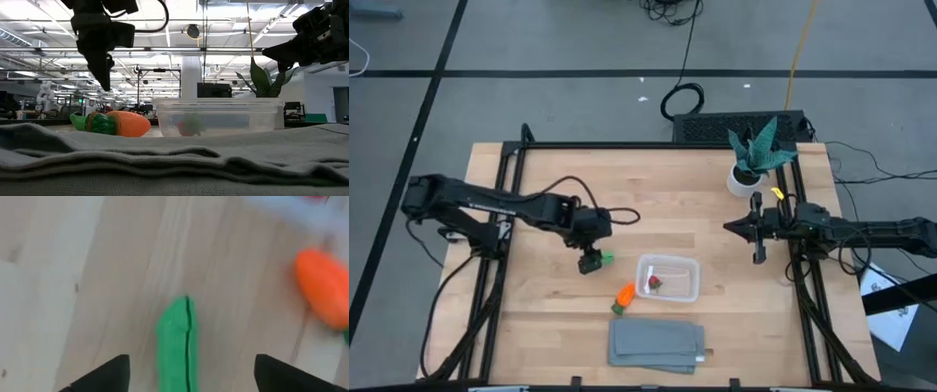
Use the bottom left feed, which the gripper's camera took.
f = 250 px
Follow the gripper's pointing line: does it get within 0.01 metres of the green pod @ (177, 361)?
no
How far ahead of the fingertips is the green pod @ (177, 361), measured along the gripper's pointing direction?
Roughly 66 millimetres ahead of the tips.
